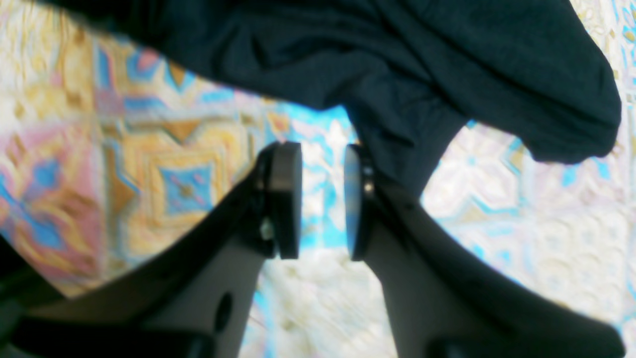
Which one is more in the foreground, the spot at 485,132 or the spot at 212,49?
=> That's the spot at 212,49.
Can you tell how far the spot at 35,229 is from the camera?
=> Roughly 149 millimeters.
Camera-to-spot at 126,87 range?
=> Depth: 153 millimeters.
